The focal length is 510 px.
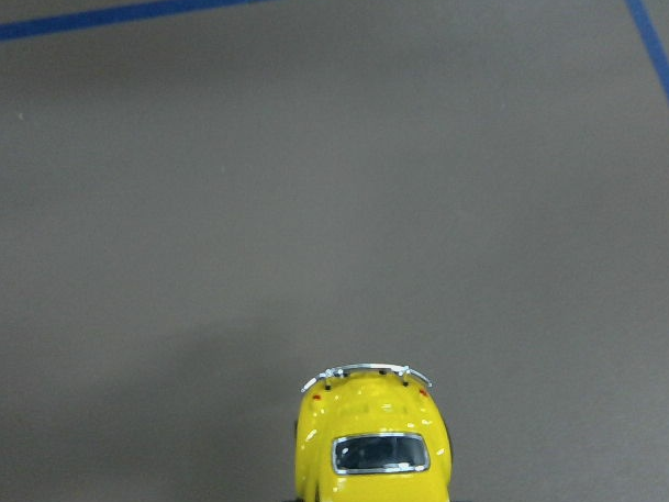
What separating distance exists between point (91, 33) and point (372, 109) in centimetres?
15.1

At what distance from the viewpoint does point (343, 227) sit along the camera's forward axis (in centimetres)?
23.7

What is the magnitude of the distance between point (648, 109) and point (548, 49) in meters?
0.061

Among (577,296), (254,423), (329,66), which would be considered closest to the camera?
(254,423)

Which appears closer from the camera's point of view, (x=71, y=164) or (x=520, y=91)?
(x=71, y=164)

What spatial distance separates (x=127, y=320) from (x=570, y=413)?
0.198 m

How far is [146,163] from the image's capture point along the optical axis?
0.242 meters

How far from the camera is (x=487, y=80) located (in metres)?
0.263

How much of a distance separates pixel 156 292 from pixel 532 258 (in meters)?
0.173

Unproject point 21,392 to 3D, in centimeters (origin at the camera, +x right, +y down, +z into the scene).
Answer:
(-13.1, 5.9, 21.0)

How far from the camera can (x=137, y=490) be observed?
204 mm

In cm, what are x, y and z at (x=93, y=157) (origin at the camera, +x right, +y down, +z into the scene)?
(-11.5, -4.5, 24.2)

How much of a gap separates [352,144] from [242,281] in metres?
0.086

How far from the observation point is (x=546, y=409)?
0.728 ft

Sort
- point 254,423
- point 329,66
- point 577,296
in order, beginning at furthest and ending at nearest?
point 329,66 > point 577,296 > point 254,423

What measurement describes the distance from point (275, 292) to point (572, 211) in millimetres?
149

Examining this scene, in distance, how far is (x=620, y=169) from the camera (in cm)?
25.5

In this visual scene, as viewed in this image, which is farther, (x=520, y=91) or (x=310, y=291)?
(x=520, y=91)

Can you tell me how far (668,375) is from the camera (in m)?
0.230

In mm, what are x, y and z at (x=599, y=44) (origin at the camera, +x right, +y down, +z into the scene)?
(144, -112, 275)

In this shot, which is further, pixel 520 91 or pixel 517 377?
pixel 520 91

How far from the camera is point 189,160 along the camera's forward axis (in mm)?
242

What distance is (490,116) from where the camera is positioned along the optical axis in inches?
10.14
